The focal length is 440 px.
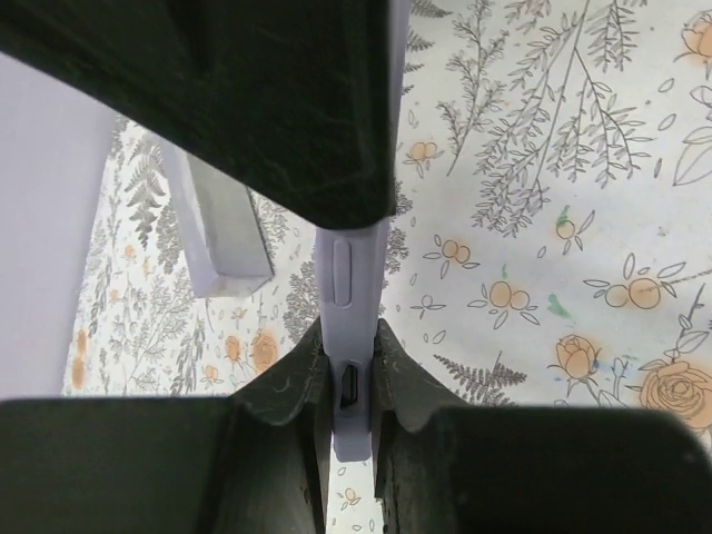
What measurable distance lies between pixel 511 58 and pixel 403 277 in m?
0.128

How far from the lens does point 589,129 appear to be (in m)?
0.195

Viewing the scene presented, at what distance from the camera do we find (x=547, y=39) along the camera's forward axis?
0.685 feet

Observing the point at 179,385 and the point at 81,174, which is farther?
the point at 81,174

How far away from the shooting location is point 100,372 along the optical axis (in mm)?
498

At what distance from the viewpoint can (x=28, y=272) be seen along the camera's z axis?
50.6cm

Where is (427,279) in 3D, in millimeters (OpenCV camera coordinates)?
(39, 5, 242)

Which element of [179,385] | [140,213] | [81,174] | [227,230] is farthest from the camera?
[81,174]

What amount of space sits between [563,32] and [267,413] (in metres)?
0.222

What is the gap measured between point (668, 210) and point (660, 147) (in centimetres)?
2.7

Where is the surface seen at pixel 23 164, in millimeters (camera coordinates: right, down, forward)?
(-366, -117, 470)

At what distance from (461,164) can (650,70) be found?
0.090m

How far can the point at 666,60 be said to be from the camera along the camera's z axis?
0.586 ft

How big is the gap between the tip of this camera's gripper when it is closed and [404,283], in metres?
0.107

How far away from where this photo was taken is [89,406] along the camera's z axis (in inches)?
1.32

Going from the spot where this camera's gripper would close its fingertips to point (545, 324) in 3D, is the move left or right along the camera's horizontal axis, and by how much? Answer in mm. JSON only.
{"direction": "right", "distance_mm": 90}

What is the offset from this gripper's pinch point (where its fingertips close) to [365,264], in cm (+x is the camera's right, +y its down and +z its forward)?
(0.3, -2.1, -6.6)

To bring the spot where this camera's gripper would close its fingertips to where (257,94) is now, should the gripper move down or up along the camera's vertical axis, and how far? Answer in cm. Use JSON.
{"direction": "up", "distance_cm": 4.1}

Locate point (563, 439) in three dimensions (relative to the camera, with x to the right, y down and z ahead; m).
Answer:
(0.015, 0.013, 0.032)

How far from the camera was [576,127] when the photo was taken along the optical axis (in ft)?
0.652

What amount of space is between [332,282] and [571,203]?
0.156m

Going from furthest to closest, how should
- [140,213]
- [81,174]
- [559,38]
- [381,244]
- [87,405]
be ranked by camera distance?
1. [81,174]
2. [140,213]
3. [559,38]
4. [381,244]
5. [87,405]

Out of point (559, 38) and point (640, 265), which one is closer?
point (640, 265)

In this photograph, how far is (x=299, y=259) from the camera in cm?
30.5

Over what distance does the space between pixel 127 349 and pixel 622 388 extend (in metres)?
0.455

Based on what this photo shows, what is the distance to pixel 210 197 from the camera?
31.7 centimetres

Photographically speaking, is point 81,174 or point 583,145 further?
point 81,174
